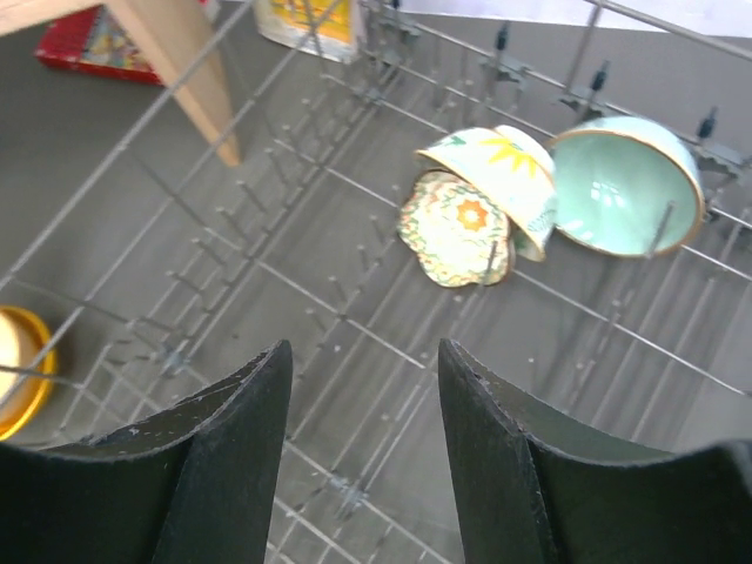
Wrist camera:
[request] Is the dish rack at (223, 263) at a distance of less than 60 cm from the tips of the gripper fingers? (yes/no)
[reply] yes
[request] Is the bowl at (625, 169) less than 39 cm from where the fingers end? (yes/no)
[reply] yes
